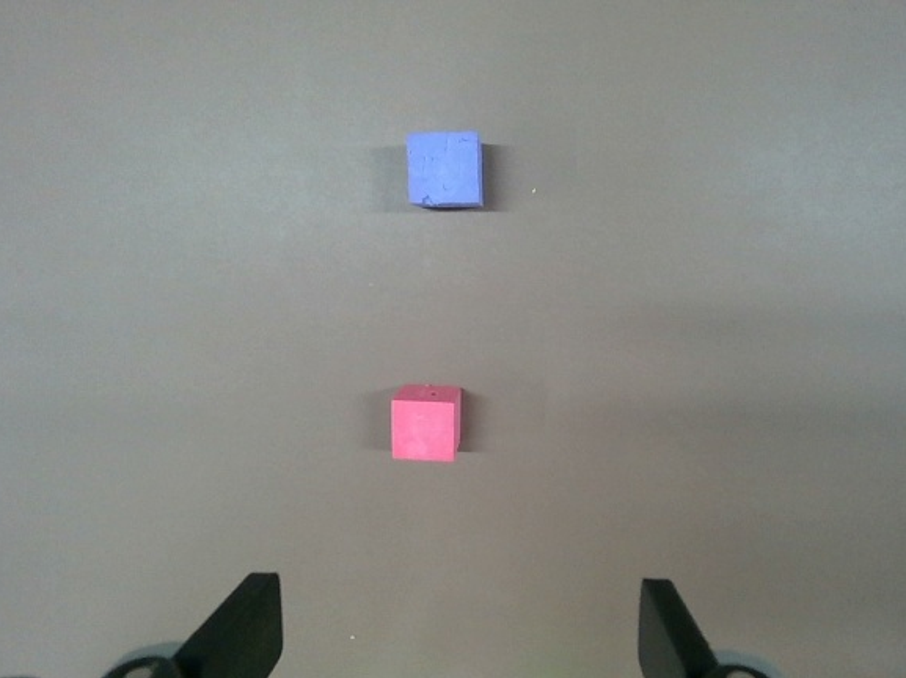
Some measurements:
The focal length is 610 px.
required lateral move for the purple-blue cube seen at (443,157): left
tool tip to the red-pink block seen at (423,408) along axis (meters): 0.41
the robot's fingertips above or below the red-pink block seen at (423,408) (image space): below
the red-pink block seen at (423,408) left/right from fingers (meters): left by 0.06
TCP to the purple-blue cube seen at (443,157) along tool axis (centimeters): 38
